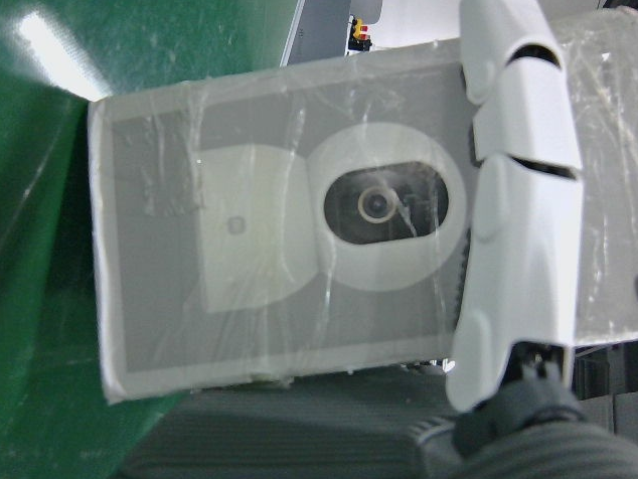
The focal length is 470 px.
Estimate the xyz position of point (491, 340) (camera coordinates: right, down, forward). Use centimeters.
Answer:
(3.0, 1.8, 8.1)

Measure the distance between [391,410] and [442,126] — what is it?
6.5cm

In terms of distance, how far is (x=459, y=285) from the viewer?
0.357 ft

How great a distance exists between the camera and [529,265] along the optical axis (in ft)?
0.267

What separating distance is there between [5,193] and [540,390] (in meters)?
0.124

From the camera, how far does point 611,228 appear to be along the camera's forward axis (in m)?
0.108

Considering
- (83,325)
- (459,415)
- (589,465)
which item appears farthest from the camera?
(83,325)

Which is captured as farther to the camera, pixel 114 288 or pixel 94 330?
pixel 94 330

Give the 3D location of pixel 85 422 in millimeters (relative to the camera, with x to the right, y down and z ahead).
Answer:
(-84, 66, 167)

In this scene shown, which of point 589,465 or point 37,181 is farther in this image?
point 37,181

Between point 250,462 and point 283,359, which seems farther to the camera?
point 283,359

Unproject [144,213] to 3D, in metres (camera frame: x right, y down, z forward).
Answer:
(-0.044, -0.006, 0.117)

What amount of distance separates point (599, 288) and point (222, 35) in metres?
0.207

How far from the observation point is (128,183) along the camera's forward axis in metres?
0.118

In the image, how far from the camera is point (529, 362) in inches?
3.07

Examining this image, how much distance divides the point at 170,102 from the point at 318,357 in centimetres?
7.4

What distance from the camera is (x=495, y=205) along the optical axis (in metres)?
0.086

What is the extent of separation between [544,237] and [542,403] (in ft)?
0.092

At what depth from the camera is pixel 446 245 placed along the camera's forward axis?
0.109m

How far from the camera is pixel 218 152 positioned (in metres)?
0.116

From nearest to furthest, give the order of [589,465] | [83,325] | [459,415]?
[589,465] → [459,415] → [83,325]

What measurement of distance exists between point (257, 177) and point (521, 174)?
60 millimetres

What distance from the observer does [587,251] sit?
0.357 feet
